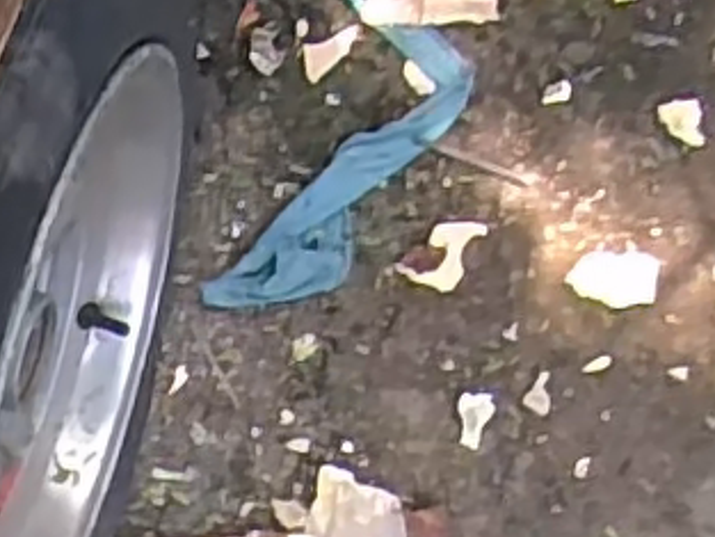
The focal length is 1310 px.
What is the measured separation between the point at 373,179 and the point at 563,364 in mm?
199

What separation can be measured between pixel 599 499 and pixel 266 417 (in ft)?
0.80

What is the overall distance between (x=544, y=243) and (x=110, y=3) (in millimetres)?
503

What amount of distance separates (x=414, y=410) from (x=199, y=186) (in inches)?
9.36

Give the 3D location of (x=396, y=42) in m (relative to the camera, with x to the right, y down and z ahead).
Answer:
(0.031, -0.181, 1.058)

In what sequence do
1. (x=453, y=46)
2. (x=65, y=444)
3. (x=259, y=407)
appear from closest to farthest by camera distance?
(x=65, y=444) → (x=259, y=407) → (x=453, y=46)

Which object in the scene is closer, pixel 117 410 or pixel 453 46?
pixel 117 410

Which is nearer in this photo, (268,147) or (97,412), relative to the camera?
(97,412)

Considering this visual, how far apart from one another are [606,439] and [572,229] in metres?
0.16

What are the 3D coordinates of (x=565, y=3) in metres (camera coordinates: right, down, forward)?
(0.168, -0.215, 1.081)

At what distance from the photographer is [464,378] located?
0.96 metres

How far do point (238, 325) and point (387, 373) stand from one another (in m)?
0.12

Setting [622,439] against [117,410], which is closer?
[117,410]

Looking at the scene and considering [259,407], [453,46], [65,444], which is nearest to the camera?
[65,444]

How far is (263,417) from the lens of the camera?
3.089 feet

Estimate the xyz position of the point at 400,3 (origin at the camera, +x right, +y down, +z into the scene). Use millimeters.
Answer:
(35, -214, 1063)

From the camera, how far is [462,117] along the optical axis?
41.14 inches

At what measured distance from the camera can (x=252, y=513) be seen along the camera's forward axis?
0.92 m

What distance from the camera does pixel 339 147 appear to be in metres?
1.01

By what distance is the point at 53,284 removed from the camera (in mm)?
833

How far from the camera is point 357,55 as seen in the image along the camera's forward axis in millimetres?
1051

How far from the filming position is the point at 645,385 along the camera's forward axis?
978 millimetres

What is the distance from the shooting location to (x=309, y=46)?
1.05m
